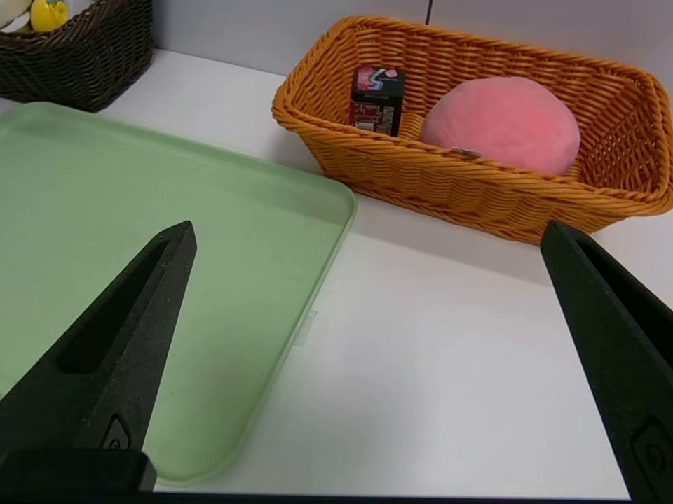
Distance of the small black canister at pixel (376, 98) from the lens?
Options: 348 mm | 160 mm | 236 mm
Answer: 348 mm
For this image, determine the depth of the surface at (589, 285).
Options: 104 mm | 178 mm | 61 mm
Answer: 104 mm
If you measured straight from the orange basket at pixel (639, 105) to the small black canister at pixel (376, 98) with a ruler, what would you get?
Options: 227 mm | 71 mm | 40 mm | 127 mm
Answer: 227 mm
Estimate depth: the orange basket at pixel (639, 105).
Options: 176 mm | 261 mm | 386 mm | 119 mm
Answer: 386 mm
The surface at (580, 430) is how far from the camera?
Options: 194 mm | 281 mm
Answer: 281 mm
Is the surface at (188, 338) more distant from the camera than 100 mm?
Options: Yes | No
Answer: Yes
